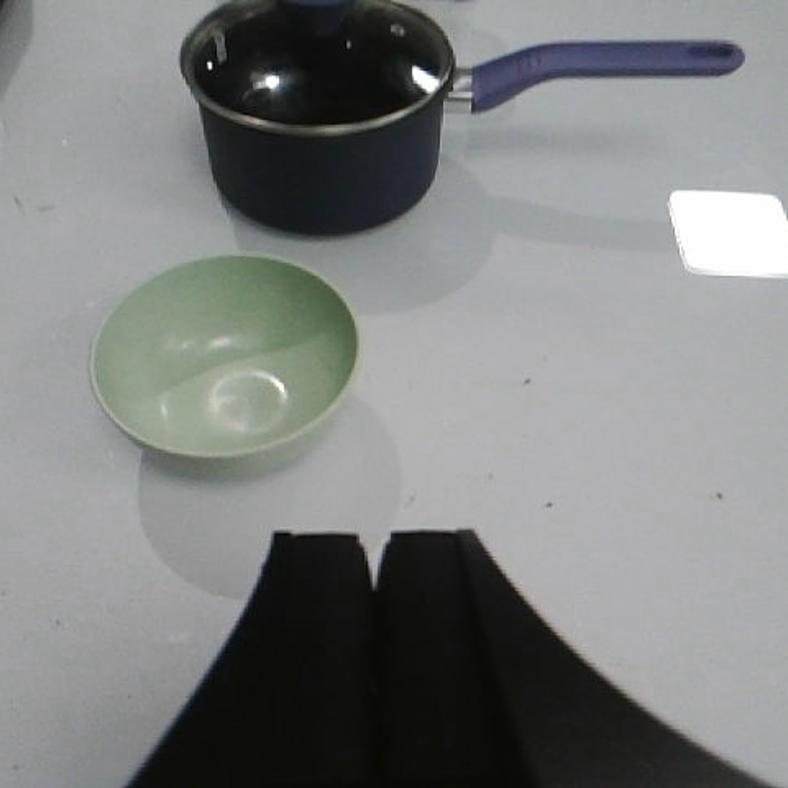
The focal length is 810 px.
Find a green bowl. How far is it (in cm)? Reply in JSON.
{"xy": [224, 361], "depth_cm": 47.3}
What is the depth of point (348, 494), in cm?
41.8
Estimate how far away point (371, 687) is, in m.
0.089
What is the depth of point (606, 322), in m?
0.490
